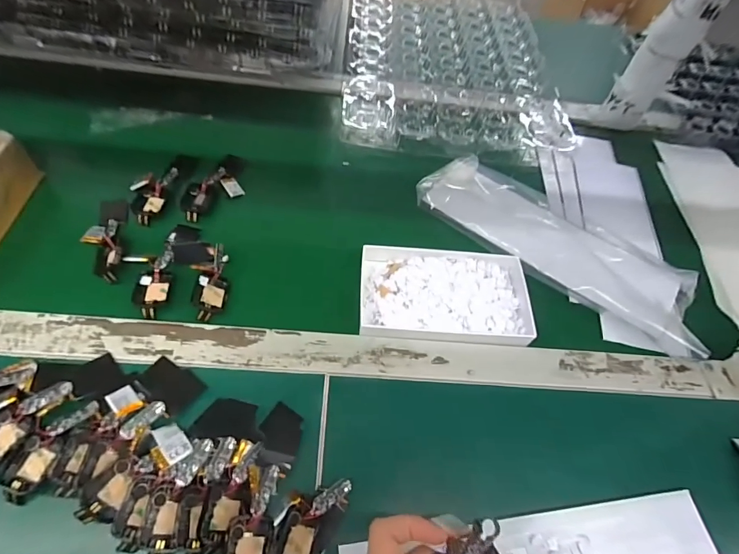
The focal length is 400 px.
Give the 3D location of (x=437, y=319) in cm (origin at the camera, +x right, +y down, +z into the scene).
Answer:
(7.0, 4.4, 41.5)

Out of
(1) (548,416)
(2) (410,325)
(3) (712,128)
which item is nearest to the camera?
(2) (410,325)

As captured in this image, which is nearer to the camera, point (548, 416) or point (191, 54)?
point (548, 416)

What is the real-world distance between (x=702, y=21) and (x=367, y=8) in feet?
1.72

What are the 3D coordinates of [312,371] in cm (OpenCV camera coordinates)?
(-5.2, 8.7, 37.2)

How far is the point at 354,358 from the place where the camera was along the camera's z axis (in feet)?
1.26

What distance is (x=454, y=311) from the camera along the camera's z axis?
1.372 ft

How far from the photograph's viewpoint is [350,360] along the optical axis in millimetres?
381

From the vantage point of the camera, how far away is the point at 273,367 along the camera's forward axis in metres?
0.37

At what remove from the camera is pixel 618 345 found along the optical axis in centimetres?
42.6

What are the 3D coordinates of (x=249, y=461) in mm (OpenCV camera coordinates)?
(-93, 143, 313)

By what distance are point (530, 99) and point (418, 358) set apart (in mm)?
497

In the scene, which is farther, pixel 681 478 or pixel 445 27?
pixel 445 27

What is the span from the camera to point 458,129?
22.92 inches

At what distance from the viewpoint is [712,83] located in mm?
753

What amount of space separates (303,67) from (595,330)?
1.743 ft

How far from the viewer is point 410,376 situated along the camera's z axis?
1.249 feet

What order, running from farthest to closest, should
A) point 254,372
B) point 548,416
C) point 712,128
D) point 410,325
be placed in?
point 712,128 > point 548,416 > point 410,325 > point 254,372

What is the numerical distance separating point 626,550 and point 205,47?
783mm

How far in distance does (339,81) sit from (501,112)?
0.25 meters

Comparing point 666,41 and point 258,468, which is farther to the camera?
point 666,41

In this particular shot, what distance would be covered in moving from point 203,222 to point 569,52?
0.94 m

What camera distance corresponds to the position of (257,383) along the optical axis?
1.185ft
